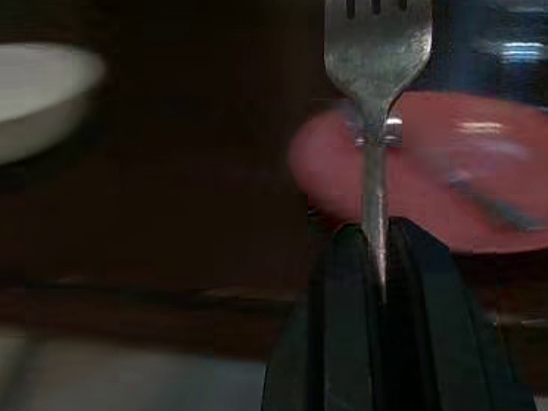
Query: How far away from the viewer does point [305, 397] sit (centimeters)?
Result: ~7.1 cm
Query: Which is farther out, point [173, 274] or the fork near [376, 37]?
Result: point [173, 274]
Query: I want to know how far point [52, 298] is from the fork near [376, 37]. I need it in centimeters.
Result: ~24.5 cm
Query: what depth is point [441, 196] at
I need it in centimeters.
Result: ~35.0 cm
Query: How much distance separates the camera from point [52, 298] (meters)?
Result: ~0.313 m
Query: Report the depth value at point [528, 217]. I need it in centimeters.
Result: ~32.0 cm
